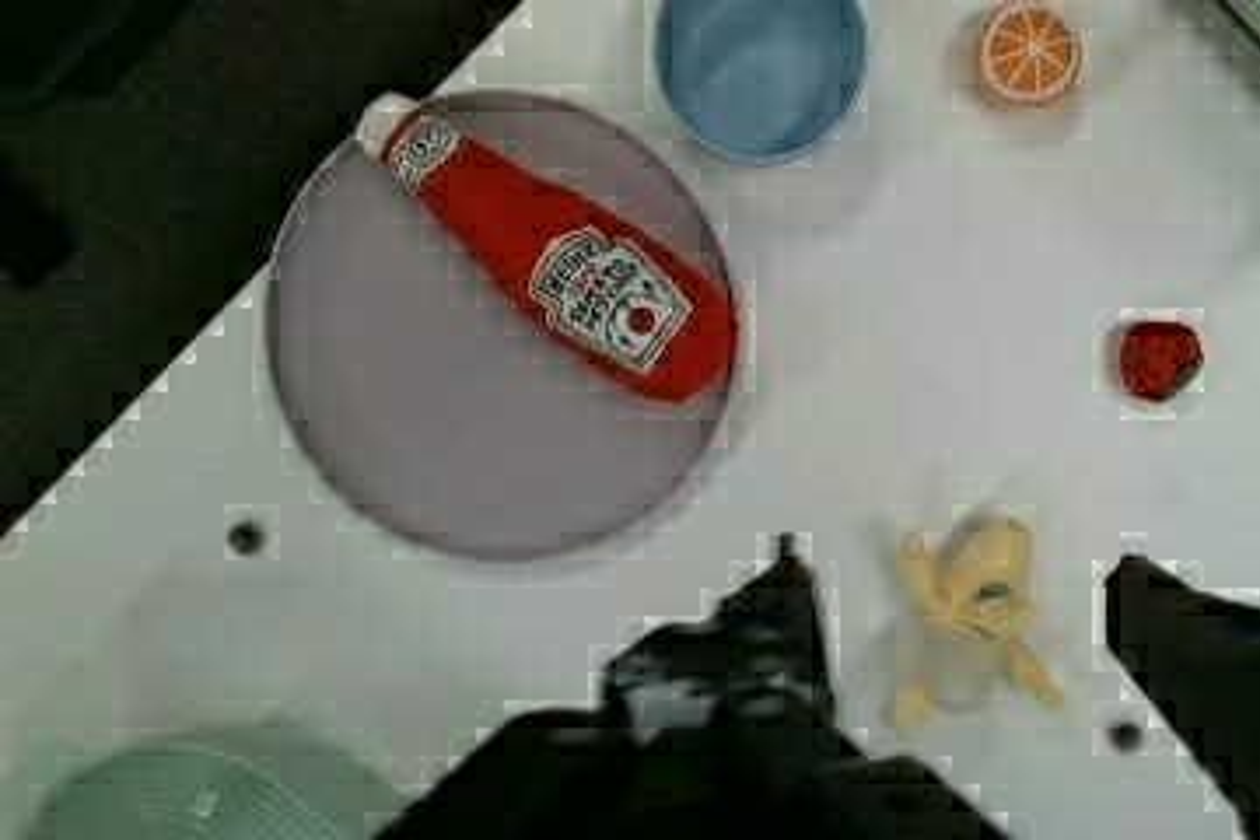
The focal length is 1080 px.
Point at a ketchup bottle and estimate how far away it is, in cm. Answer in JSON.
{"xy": [600, 285], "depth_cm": 54.0}
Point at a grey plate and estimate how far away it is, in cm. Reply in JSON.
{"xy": [470, 435], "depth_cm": 58.8}
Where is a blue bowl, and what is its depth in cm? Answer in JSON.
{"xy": [761, 61], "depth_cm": 58.9}
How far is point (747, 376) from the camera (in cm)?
59.7
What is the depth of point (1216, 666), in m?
0.15
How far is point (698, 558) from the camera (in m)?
0.59
